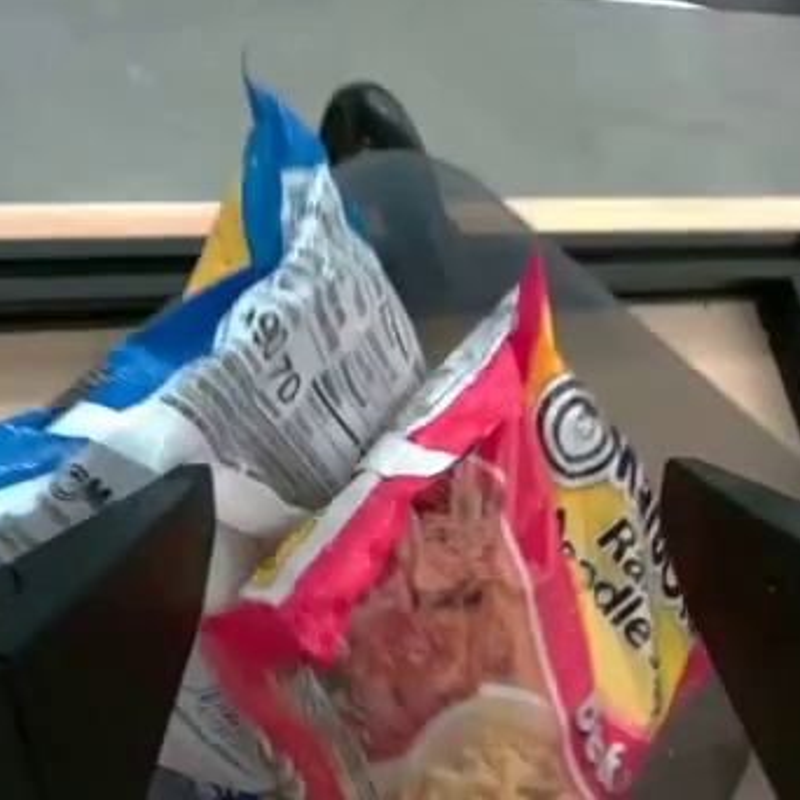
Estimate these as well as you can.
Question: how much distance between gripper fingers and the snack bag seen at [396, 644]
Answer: 2.6 centimetres

